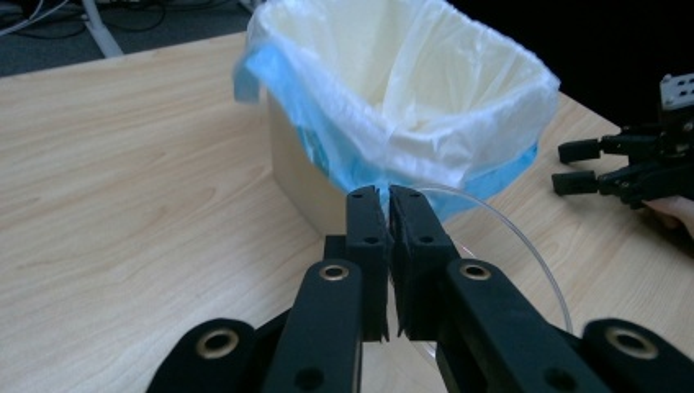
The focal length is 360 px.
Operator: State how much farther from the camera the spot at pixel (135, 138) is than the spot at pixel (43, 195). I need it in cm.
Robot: 5.5
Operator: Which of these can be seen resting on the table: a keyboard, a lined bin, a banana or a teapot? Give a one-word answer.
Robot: Bin
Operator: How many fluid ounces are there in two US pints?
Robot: There are 32 US fluid ounces in two US pints.
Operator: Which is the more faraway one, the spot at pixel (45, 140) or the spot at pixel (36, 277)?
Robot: spot at pixel (45, 140)
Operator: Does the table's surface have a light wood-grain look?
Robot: Yes, it does.
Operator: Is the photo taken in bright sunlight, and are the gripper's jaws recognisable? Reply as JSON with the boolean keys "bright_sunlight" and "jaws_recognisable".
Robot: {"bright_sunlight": false, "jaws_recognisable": true}
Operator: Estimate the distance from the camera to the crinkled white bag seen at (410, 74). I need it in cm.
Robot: 32.1
